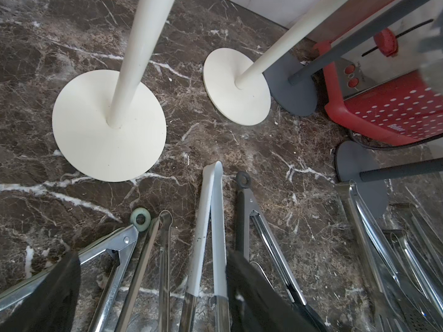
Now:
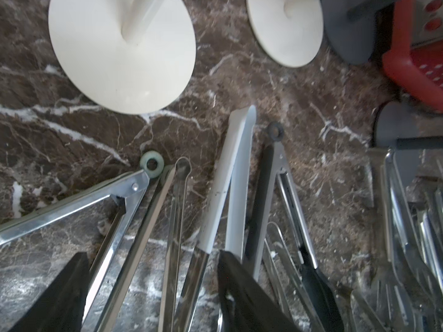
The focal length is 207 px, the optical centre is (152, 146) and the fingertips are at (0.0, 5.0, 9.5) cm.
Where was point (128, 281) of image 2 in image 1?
[125, 330]
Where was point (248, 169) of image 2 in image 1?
[223, 214]
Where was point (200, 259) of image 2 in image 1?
[190, 304]
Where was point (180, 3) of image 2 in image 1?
[149, 92]
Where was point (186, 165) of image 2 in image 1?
[169, 216]
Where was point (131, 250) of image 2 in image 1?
[126, 300]
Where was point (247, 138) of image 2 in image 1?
[218, 188]
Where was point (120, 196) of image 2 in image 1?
[115, 249]
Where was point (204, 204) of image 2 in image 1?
[190, 251]
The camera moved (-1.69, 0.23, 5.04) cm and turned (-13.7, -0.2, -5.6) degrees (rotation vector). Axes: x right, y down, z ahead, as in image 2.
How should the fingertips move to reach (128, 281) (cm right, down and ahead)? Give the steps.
In image 1: (125, 330)
Lens distortion: small
Without the rotation = (125, 330) rotated by (13.7, 0.2, 5.6) degrees = (117, 253)
Parallax in y = 253 − 281 = -28 px
Pixels from centre = 253 − 146 = 107 px
Depth = (focal length × move down − pixels from centre × move ahead) ÷ parallax = (207 × 0.23 − 107 × 5.04) ÷ (-28) = (47.61 − 539.28) ÷ (-28) = -491.67 ÷ (-28) = 17.6 cm
Right of the camera ≈ -2.0 cm
Down from the camera ≈ 10.7 cm
Offset = (right, down, depth) − fingertips = (-2.0, 10.7, 17.6) − (0.0, 5.0, 9.5) = (-2.0, 5.7, 8.1) cm
Between the fingers? no
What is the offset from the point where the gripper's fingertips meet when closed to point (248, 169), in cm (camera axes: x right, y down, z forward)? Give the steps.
In image 1: (223, 214)
Lens distortion: small
Without the rotation = (223, 214) rotated by (13.7, 0.2, 5.6) degrees = (216, 169)
Parallax in x = 216 − 248 = -32 px
Pixels from centre = 216 − 152 = 64 px
Depth = (focal length × move right − pixels from centre × move ahead) ÷ parallax = (207 × (-1.69) − 64 × 5.04) ÷ (-32) = (-349.83 − 322.56) ÷ (-32) = -672.39 ÷ (-32) = 21.0 cm
Right of the camera = (x − centre x) × depth ÷ focal length = (248 − 152) × 21.0 ÷ 207 = 9.7 cm
Down from the camera = (y − centre y) × depth ÷ focal length = (169 − 146) × 21.0 ÷ 207 = 2.3 cm
Offset = (right, down, depth) − fingertips = (9.7, 2.3, 21.0) − (0.0, 5.0, 9.5) = (9.7, -2.7, 11.5) cm
Between the fingers? no
